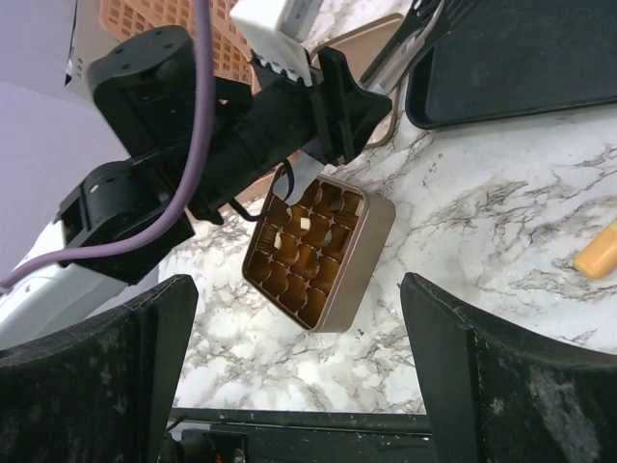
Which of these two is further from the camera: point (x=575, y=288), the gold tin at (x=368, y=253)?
The gold tin at (x=368, y=253), it's more distant.
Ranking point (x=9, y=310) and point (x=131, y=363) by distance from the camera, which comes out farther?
Point (x=9, y=310), I'd say.
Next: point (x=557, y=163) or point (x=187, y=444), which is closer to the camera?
Closer: point (x=557, y=163)
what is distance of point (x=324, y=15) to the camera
Point (x=324, y=15) sits about 63.1cm away.
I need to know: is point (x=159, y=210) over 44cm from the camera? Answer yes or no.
No
